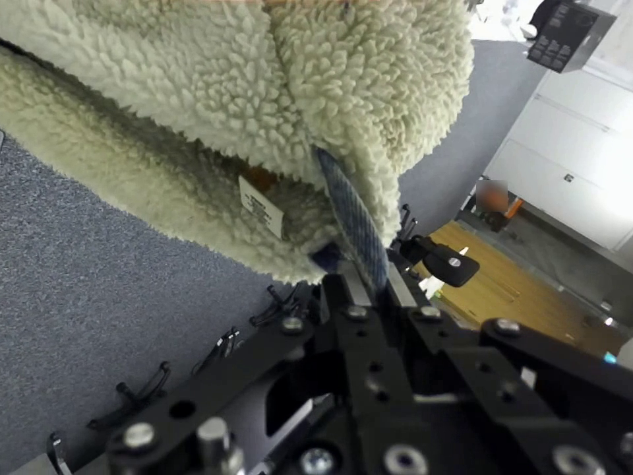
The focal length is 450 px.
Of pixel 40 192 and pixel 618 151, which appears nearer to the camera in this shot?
pixel 40 192

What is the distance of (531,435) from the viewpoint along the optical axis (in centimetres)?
7.8

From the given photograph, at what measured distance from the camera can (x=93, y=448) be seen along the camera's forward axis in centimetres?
317.2

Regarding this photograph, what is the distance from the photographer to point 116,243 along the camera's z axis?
6.943ft

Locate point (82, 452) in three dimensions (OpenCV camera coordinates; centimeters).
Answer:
(-167.0, 153.5, 309.6)

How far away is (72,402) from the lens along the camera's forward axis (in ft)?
8.648

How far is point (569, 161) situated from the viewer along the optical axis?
613.4cm

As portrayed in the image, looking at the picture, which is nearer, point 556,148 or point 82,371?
point 82,371

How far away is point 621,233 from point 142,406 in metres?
6.020

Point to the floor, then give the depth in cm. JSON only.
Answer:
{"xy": [61, 316], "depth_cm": 213.3}

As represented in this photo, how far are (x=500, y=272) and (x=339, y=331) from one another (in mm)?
6869

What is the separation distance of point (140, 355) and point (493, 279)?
16.217 feet

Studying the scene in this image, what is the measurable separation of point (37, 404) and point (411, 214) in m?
4.255

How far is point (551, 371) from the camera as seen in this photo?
110 mm

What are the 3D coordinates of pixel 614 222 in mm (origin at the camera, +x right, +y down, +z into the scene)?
(3761, -189, 6075)

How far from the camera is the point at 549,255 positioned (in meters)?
6.801

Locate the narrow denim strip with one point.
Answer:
[351, 211]

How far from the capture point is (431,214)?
20.300 ft

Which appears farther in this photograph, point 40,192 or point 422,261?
point 422,261
